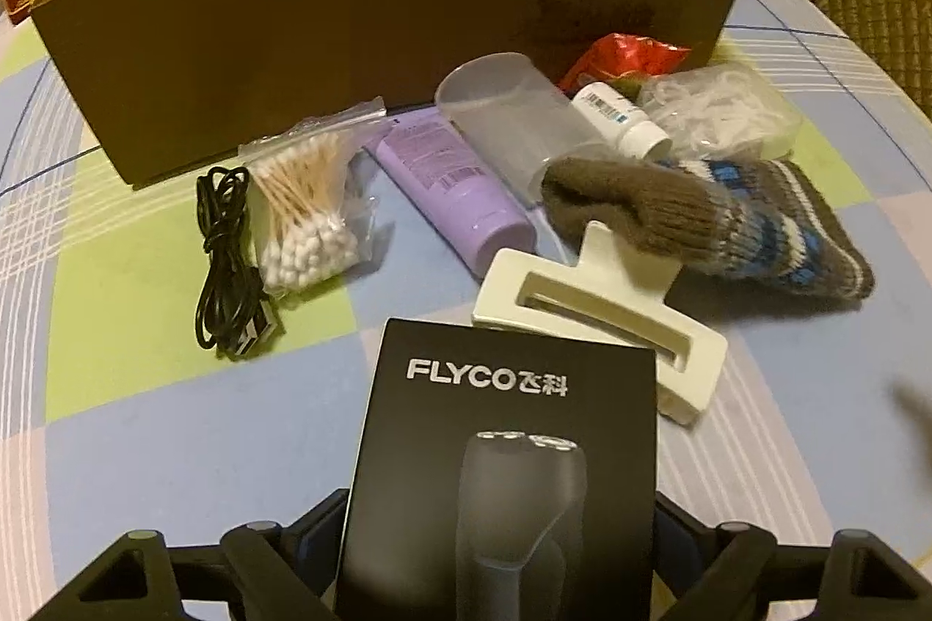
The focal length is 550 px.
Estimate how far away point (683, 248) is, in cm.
15.5
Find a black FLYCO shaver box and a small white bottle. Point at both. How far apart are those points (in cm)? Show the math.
Black FLYCO shaver box: pixel (508, 481), depth ≈ 11.5 cm
Small white bottle: pixel (621, 118), depth ≈ 22.3 cm
Offset in the image plane ≈ 14.5 cm
Depth offset = 22.3 − 11.5 = 10.8 cm
Straight-line distance = √(offset in the image plane² + depth offset²) = √(14.5² + 10.8²) = 18.1 cm
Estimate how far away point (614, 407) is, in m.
0.128
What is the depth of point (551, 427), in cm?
12.4
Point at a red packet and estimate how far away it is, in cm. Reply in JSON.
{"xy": [625, 59], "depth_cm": 22.9}
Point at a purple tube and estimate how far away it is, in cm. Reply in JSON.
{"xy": [456, 188], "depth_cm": 19.7}
